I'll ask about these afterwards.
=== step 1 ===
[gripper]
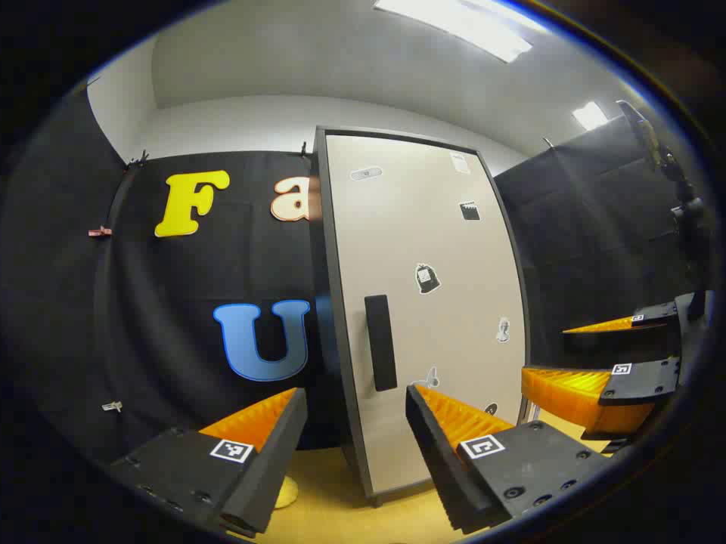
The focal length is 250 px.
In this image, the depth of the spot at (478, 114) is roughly 159.1 cm.
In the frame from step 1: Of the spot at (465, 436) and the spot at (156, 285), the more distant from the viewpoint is the spot at (156, 285).
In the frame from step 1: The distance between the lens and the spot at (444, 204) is 42.1 cm.
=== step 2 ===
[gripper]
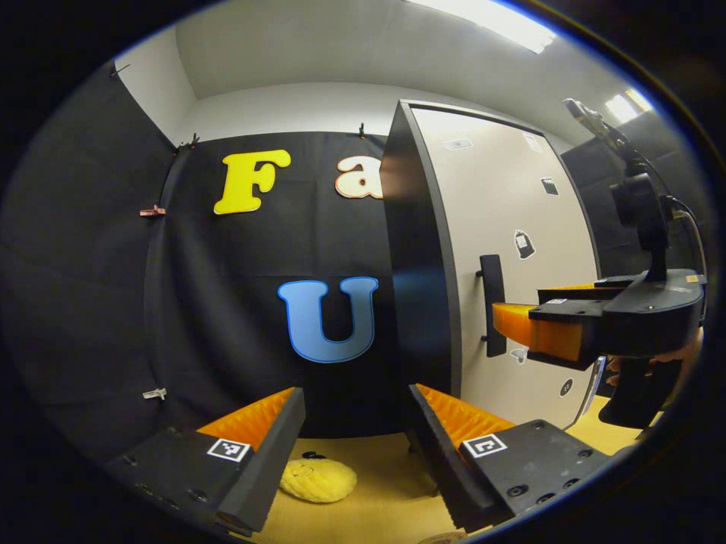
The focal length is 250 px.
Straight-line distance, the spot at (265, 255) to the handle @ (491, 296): 69.1 cm.
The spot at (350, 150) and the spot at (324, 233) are 48.0 cm apart.
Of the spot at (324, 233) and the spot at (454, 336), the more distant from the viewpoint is the spot at (324, 233).
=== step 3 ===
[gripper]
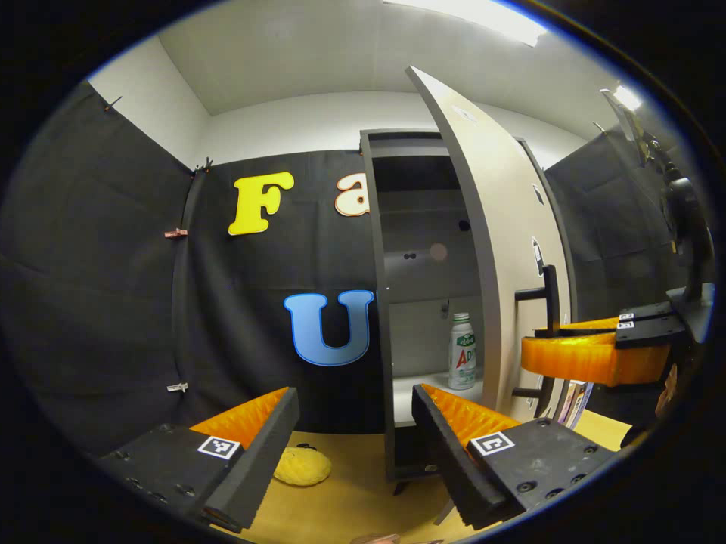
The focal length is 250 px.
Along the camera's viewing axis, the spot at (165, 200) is 78.5 cm out.
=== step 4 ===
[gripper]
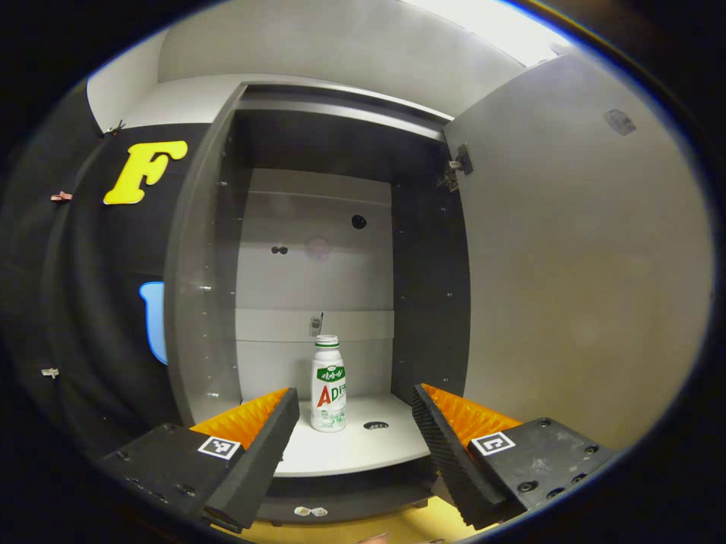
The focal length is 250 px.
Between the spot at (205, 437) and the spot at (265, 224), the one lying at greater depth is the spot at (265, 224).
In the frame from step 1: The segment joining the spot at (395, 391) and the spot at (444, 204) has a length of 37.6 cm.
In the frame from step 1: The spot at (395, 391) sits 32.2 cm from the camera.
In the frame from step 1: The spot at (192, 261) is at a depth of 69.1 cm.
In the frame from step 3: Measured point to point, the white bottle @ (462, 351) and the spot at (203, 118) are 224.5 cm apart.
